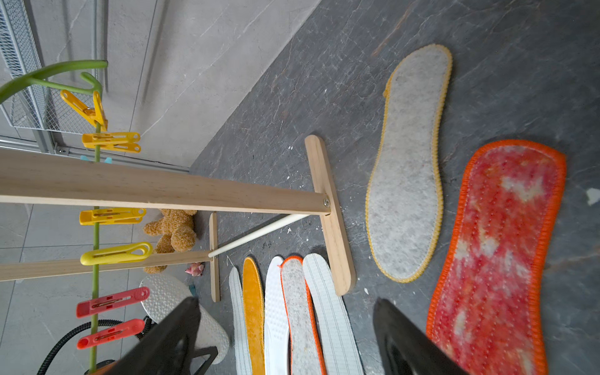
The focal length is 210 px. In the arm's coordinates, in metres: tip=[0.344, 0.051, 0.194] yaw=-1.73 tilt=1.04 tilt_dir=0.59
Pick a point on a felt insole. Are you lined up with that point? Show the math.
Felt insole: pixel (405, 199)
Where the gripper would land if lowered straight down: (424, 271)
Offset right in the picture ≈ -0.008 m
Offset up in the picture ≈ 0.068 m
Picture right, in the arm's axes = (cos(yaw), sin(yaw)) = (cos(-1.73), sin(-1.73)) = (-0.159, -0.987)
Picture up, in the arm's axes = (-sin(yaw), cos(yaw)) = (0.987, -0.159)
Move = offset right × picture right + offset up × picture up = -0.008 × (-0.159, -0.987) + 0.068 × (0.987, -0.159) = (0.068, -0.003) m
New position = tip + move = (0.344, 0.051) + (0.068, -0.003) = (0.412, 0.048) m
Distance to move = √(0.068² + (-0.003)²) = 0.068 m
Lined up (within 0.02 m)? 0.068 ≥ 0.02, so no
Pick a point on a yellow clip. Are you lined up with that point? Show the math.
Yellow clip: pixel (119, 254)
Where the gripper would land if lowered straight down: (424, 271)
Offset right in the picture ≈ -0.184 m
Offset up in the picture ≈ 0.013 m
Picture right, in the arm's axes = (cos(yaw), sin(yaw)) = (cos(-1.73), sin(-1.73)) = (-0.159, -0.987)
Picture up, in the arm's axes = (-sin(yaw), cos(yaw)) = (0.987, -0.159)
Move = offset right × picture right + offset up × picture up = -0.184 × (-0.159, -0.987) + 0.013 × (0.987, -0.159) = (0.042, 0.180) m
New position = tip + move = (0.344, 0.051) + (0.042, 0.180) = (0.386, 0.231) m
Distance to move = √(0.042² + 0.180²) = 0.185 m
Lined up (within 0.02 m)? 0.185 ≥ 0.02, so no
